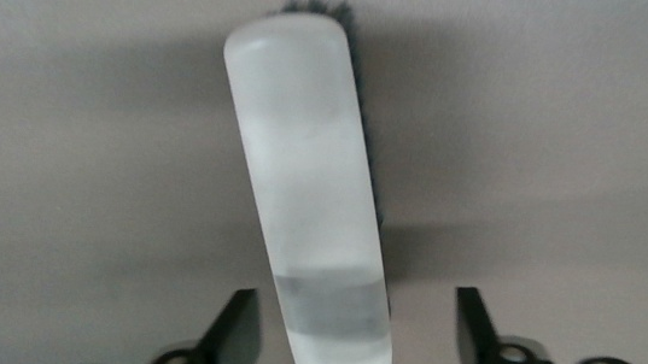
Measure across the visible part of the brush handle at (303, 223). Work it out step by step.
Physical span ≈ 4.0 cm
Edge pixels: (263, 231), (374, 211)
Span in pixels = √((374 - 263)² + (231 - 211)²) = 113 px
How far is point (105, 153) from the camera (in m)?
0.194
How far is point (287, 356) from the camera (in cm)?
22.0
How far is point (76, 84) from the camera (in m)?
0.186
